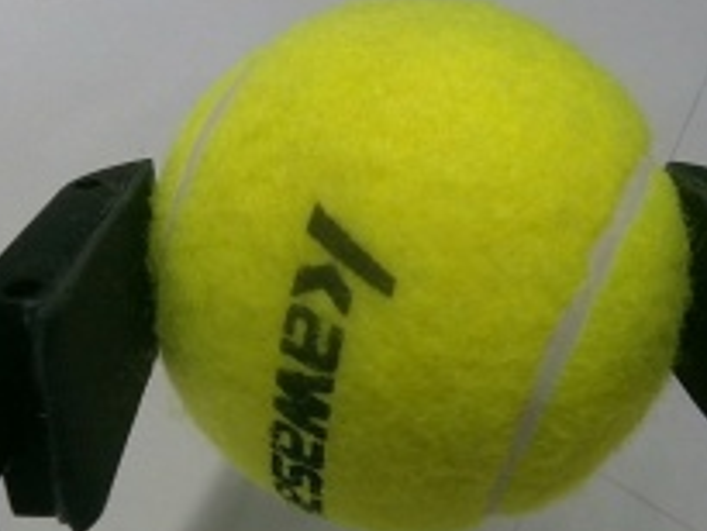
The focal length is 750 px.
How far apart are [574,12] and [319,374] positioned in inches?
8.60

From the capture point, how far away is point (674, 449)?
0.18m

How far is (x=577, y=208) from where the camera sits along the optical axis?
0.08 m

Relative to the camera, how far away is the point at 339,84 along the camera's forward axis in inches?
3.18

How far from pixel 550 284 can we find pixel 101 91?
0.16 metres

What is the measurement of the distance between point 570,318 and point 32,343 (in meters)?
0.06

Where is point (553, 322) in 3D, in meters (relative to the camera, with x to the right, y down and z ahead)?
(0.021, 0.006, 0.078)

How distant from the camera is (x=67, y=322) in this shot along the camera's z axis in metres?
0.08

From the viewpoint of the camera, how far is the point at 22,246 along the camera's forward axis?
84mm

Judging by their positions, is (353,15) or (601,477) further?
(601,477)

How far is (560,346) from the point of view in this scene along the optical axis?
7.8cm

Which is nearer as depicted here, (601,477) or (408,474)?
(408,474)

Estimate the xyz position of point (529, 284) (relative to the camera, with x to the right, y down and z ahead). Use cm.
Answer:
(1.8, 0.2, 7.7)

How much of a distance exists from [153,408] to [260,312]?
0.284ft

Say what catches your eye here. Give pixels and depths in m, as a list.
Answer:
- ball [419,267]: 0.076 m

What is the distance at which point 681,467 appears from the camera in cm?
17.4

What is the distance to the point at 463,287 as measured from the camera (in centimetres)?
7.6
